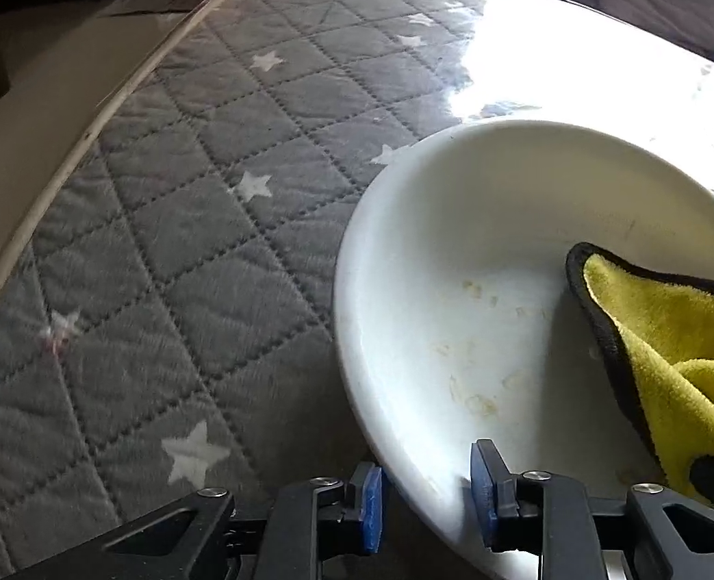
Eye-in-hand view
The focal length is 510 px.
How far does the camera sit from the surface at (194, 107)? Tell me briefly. 28.2 centimeters or so.
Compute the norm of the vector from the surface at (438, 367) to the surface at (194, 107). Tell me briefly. It comes to 21.6 centimeters.
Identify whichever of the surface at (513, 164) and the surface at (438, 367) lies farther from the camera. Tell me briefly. Farther: the surface at (513, 164)
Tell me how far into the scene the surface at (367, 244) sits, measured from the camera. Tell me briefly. I'd estimate 16.3 centimeters.
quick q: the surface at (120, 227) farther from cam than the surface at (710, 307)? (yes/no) yes
